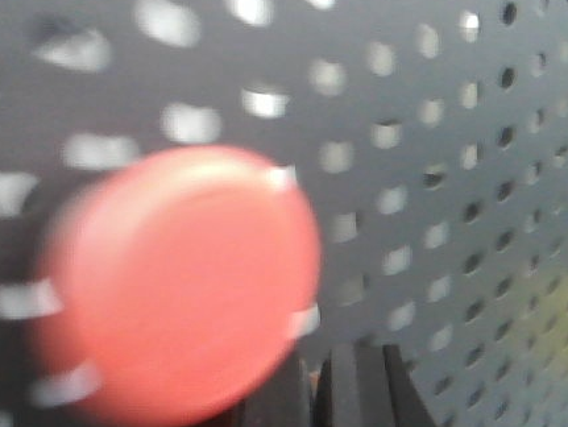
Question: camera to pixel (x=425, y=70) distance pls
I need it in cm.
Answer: about 14.9 cm

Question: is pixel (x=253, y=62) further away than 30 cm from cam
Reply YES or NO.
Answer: NO

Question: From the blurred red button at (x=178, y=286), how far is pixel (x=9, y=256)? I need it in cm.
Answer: about 2.5 cm

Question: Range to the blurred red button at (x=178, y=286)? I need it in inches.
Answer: about 3.7 in

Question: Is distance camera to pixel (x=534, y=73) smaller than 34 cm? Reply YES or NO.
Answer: YES

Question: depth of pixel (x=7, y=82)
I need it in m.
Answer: about 0.093 m

